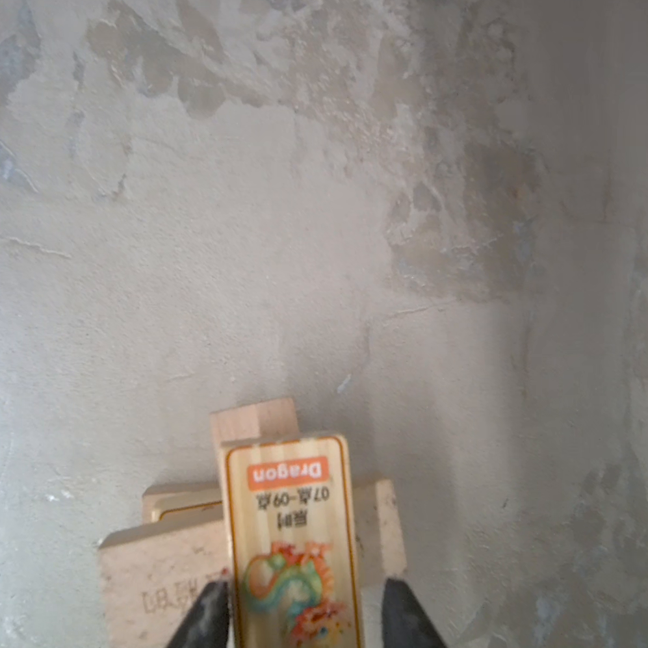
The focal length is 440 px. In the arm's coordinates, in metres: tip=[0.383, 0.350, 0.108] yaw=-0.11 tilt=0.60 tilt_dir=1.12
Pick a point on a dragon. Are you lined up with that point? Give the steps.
Dragon: pixel (289, 579)
Spot straight below the gripper: (300, 611)
Offset right in the picture ≈ -0.002 m
Offset up in the picture ≈ 0.007 m
Picture right, in the arm's axes = (cos(yaw), sin(yaw)) = (cos(-0.11), sin(-0.11)) = (0.994, -0.110)
Picture up, in the arm's axes = (-sin(yaw), cos(yaw)) = (0.110, 0.994)
Move = offset right * picture right + offset up * picture up = -0.002 * (0.994, -0.110) + 0.007 * (0.110, 0.994) = (-0.001, 0.007) m
New position = tip + move = (0.383, 0.350) + (-0.001, 0.007) = (0.382, 0.357) m
Length of the move = sqrt((-0.001)^2 + 0.007^2) = 0.007 m
Lined up (within 0.02 m)? 0.007 < 0.02, so yes
